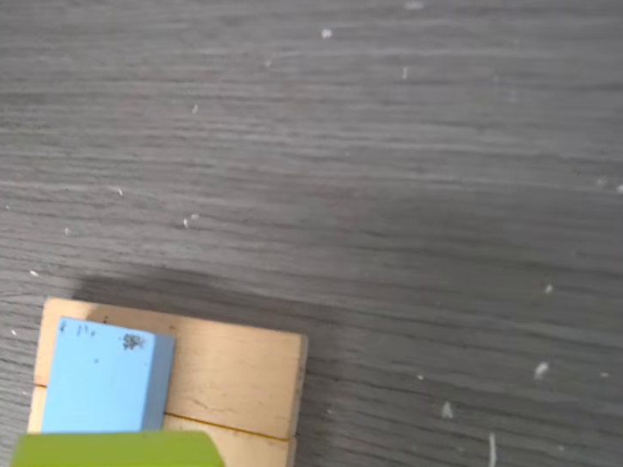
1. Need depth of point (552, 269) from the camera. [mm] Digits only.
156
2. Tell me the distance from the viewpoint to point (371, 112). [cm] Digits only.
16.9
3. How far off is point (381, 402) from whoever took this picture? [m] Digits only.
0.154
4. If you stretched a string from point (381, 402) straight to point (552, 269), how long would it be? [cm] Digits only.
4.8
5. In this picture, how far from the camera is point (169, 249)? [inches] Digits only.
6.6
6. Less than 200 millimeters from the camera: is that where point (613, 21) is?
Yes
